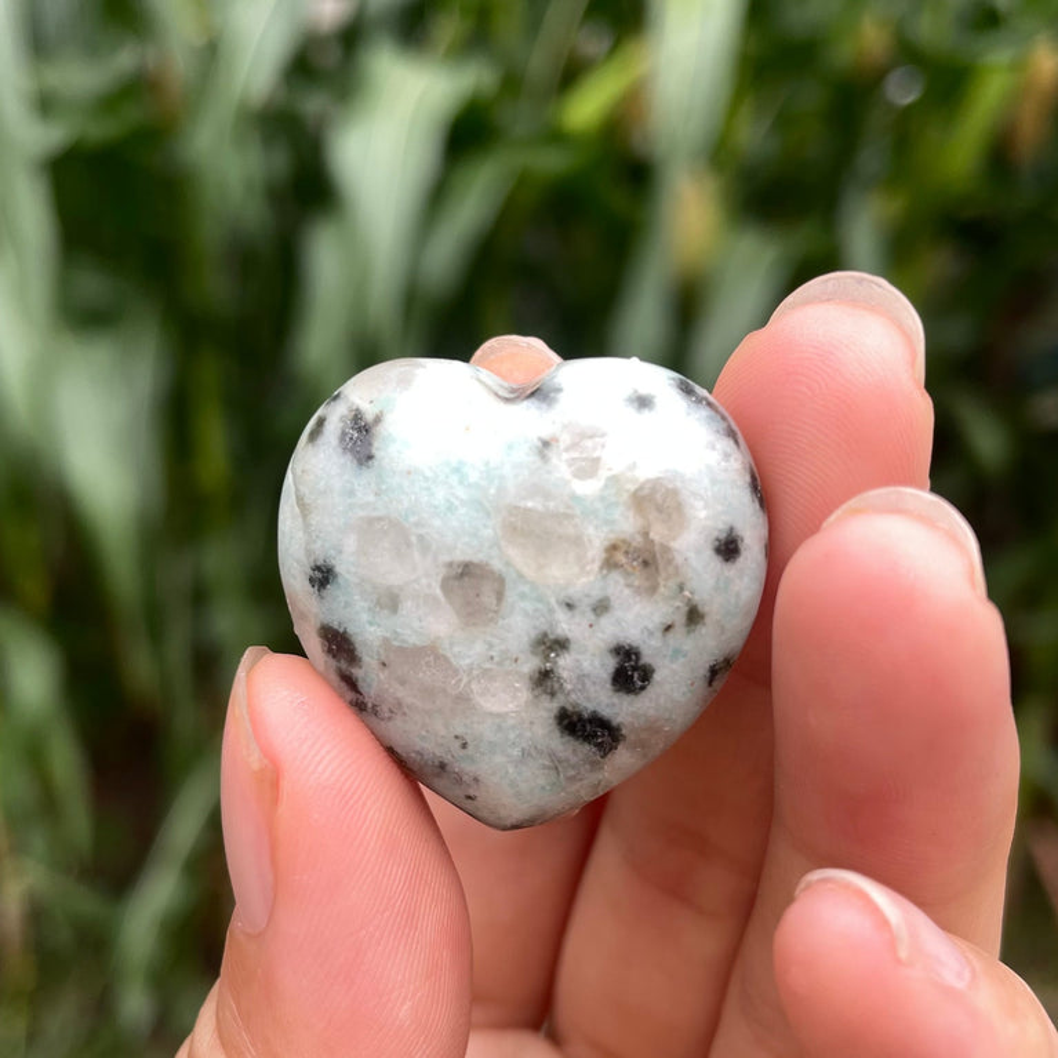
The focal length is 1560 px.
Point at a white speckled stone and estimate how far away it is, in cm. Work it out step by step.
Pixel: (523, 571)
Edge pixels: (279, 542), (759, 596)
Apparent size = √((759 - 279)² + (596 - 542)²) = 483 px
True size ≈ 3.0 cm
Distance = focal length · true size / apparent size = 1560 · 3.0 / 483 = 9.7 cm
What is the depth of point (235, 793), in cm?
9.5
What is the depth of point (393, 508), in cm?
9.7
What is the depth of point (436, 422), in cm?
9.7
